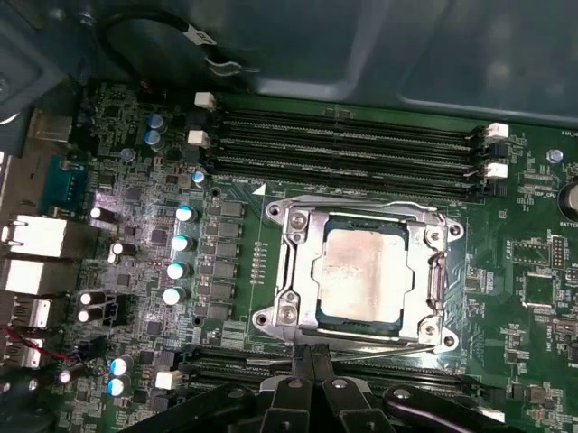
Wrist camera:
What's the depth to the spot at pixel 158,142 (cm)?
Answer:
Roughly 18.6 cm
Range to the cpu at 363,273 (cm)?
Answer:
Roughly 17.6 cm
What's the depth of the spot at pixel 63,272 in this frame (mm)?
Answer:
Roughly 171 mm
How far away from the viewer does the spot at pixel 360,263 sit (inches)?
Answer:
Roughly 7.0 in
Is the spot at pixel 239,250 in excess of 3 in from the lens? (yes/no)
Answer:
Yes
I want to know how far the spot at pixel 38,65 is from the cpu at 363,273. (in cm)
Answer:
Roughly 16.2 cm
